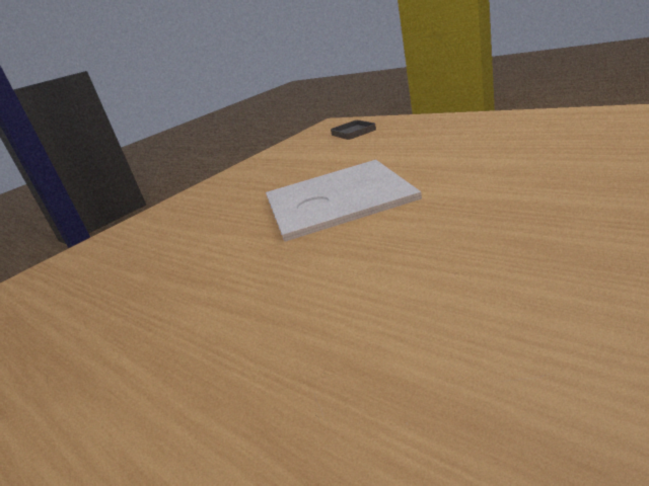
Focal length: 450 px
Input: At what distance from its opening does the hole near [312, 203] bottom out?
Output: About 0.3 cm
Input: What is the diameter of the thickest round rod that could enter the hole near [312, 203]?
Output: About 3.8 cm
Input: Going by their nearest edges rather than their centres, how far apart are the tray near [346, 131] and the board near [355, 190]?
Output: About 16.1 cm
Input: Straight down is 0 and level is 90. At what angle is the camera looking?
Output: About 63 degrees
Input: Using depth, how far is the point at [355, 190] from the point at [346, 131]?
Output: About 31.0 cm
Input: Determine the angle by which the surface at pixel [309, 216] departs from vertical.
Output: About 87 degrees
